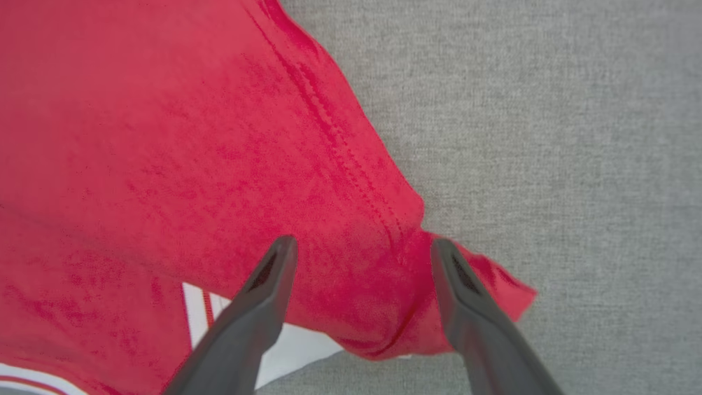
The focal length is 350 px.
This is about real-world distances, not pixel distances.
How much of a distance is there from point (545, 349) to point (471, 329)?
0.091 metres

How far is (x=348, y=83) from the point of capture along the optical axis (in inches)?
5.66

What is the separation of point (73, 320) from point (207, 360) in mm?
146

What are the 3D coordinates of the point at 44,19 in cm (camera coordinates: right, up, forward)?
(-14.0, 8.2, 15.4)

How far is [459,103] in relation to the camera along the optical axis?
142 millimetres

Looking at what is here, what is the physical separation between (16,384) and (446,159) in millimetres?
245

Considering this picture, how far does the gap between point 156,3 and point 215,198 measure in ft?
0.287

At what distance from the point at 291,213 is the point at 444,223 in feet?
0.210

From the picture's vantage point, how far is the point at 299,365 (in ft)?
0.493

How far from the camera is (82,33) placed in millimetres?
151

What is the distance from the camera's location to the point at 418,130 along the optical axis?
0.470ft

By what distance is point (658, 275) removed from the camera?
13.4cm

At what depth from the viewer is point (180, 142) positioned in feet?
0.489

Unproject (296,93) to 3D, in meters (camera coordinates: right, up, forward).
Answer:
(-0.022, 0.042, 0.142)

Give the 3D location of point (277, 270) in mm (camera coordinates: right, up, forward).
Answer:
(-19, -19, 88)

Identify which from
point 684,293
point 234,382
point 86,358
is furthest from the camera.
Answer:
point 86,358

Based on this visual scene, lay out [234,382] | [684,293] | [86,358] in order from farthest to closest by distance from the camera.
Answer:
[86,358] → [684,293] → [234,382]

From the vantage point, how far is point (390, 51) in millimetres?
144

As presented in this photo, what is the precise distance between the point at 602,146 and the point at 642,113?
2.1 centimetres

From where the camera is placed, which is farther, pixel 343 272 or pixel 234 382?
pixel 343 272

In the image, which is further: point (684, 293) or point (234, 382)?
point (684, 293)

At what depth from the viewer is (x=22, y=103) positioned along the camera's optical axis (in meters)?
0.155

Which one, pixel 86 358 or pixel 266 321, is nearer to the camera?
pixel 266 321
